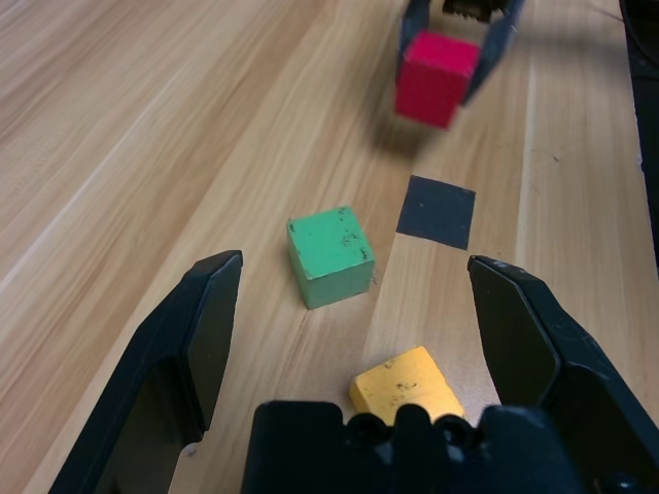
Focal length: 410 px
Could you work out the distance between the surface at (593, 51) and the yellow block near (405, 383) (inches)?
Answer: As the crow flies, the surface at (593, 51) to the yellow block near (405, 383) is 15.5 inches.
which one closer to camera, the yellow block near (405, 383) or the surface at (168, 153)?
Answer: In the depth comparison of the yellow block near (405, 383) and the surface at (168, 153), the closer one is the yellow block near (405, 383).
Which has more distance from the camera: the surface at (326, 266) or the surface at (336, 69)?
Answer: Ranking the surface at (336, 69) and the surface at (326, 266) by depth, the farther comes out as the surface at (336, 69).
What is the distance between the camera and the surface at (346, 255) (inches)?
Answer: The surface at (346, 255) sits 8.5 inches from the camera.
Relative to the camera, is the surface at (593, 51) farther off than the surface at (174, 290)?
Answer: Yes
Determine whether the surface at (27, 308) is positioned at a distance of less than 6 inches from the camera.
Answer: No
